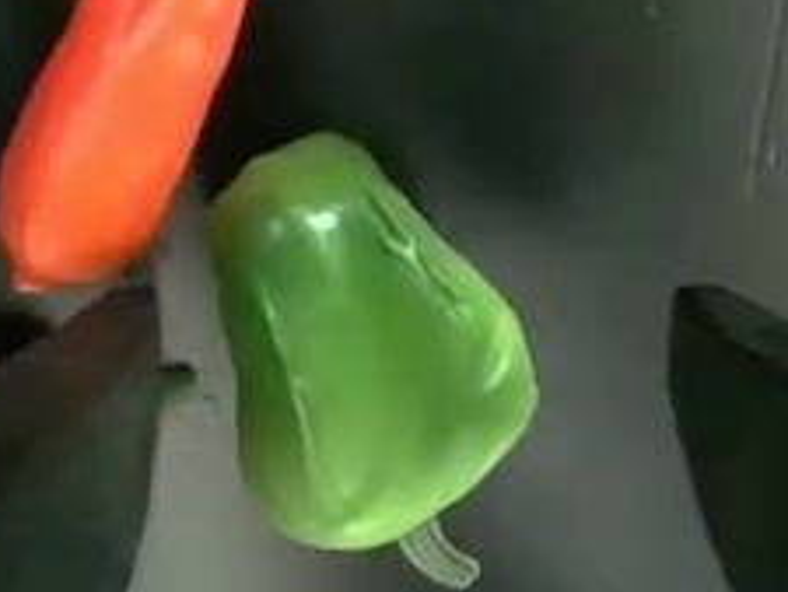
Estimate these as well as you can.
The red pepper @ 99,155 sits 96 mm from the camera.
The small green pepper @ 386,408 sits 96 mm from the camera.
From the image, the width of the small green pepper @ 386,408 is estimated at 25 mm.
